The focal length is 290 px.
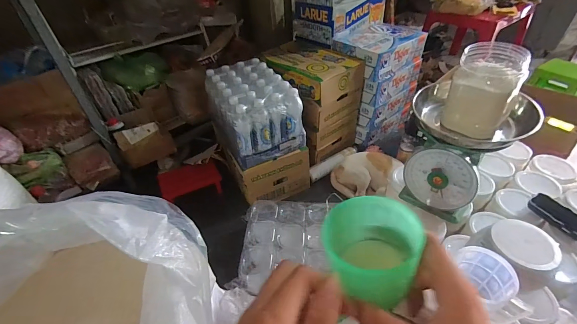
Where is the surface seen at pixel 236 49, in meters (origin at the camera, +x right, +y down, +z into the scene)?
(-0.256, -0.560, 1.429)

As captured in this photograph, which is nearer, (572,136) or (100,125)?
(100,125)

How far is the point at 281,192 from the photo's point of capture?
1195 millimetres

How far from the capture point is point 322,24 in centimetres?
129.0

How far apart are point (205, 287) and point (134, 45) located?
1.339 metres

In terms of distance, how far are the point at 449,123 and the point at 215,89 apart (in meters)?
0.816

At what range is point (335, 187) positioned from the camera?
124.3 cm

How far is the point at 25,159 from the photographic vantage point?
992 millimetres

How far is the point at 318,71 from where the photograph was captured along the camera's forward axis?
3.710 ft

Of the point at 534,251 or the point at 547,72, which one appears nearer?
the point at 534,251

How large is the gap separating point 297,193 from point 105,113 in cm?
91.0

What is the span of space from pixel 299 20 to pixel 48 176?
1245 mm

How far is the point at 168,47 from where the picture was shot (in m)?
1.508

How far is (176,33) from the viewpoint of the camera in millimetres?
1438

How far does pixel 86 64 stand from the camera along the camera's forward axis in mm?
1210

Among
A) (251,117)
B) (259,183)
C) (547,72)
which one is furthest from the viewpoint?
(547,72)

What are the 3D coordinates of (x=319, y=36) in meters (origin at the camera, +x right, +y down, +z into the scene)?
(0.141, -0.581, 1.333)

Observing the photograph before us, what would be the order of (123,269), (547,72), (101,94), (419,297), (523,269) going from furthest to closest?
(547,72) → (101,94) → (123,269) → (523,269) → (419,297)

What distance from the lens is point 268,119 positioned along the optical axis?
0.985 m

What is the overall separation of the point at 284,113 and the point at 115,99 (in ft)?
2.663

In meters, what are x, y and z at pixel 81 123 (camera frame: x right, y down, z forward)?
(-0.836, -0.158, 1.166)

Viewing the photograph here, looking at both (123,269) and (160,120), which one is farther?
(160,120)

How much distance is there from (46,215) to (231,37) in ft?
4.063
